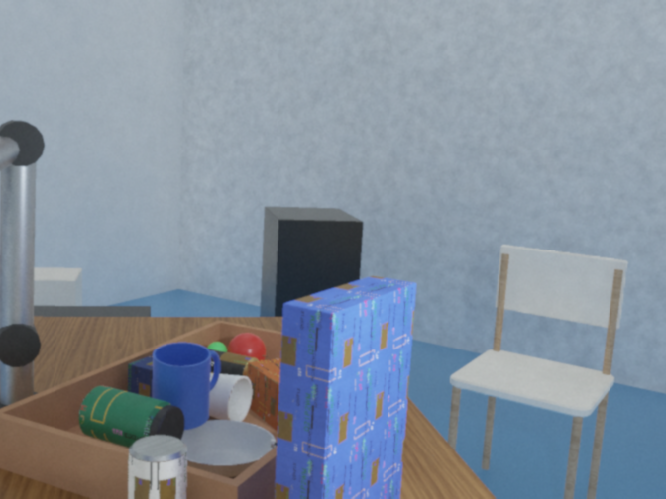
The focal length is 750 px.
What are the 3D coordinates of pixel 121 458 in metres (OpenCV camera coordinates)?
(-0.265, 0.263, 0.933)

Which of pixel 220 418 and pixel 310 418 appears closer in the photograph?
pixel 310 418

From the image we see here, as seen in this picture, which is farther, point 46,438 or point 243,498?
point 46,438

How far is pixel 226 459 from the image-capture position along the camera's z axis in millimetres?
1083

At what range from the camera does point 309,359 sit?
75.9 centimetres

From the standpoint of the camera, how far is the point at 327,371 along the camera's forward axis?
750 mm

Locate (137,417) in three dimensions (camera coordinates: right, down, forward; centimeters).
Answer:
(-26.1, 22.4, 99.6)

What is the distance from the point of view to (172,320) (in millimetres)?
1818

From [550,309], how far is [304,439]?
205.3 cm

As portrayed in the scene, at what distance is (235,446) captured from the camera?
111.8 centimetres

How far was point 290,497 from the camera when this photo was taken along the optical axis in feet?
2.598

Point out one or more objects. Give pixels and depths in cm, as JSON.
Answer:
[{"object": "mug", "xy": [185, 379], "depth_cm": 107.1}, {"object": "jar", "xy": [128, 417], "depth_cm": 99.9}, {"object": "bowl", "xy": [226, 447], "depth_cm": 111.7}]

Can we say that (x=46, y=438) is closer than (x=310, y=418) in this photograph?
No

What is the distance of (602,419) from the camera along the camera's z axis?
102.92 inches

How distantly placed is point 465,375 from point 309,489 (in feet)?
5.826

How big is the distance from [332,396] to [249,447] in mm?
398

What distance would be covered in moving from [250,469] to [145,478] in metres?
0.139

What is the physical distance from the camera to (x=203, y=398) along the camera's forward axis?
1101mm
